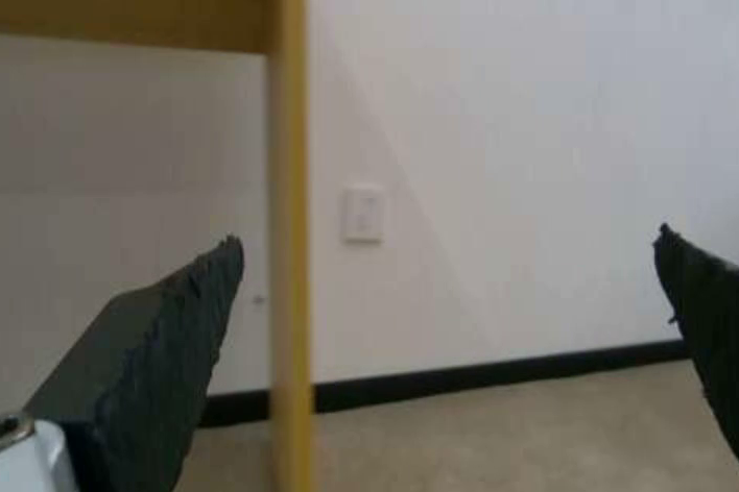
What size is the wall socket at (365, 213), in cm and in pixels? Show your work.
Actual span: about 8.9 cm
Opposite edges: (342, 213), (383, 214)
Span in pixels = sqrt((383 - 342)^2 + (214 - 213)^2) = 41 px
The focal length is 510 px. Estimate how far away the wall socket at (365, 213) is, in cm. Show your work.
Distance = focal length * actual span / span in pixels = 510 * 8.9 / 41 = 110.7 cm
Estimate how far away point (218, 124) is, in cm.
100.2
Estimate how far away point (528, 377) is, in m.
1.290
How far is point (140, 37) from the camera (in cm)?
86.9
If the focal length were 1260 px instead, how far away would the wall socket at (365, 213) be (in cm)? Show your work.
Distance = focal length * actual span / span in pixels = 1260 * 8.9 / 41 = 273.5 cm
